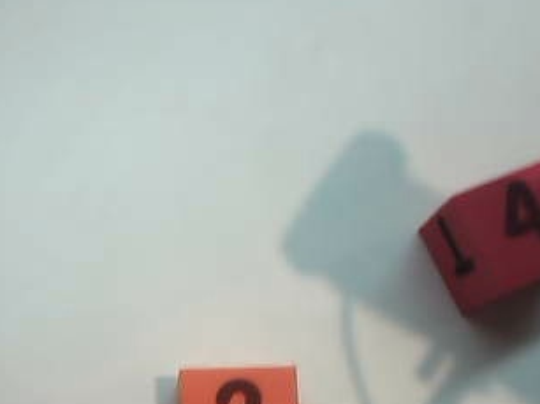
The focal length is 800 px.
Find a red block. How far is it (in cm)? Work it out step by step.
Position in the image: (514, 232)
Opposite edges: (481, 184), (530, 283)
Apparent span = √((530 − 481)² + (283 − 184)²) = 110 px
True span ≈ 5.0 cm
Depth = focal length × true span ÷ apparent span = 800 × 5.0 ÷ 110 = 36.4 cm
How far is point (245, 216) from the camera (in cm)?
41.2
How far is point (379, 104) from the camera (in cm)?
42.7
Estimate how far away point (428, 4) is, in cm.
44.1
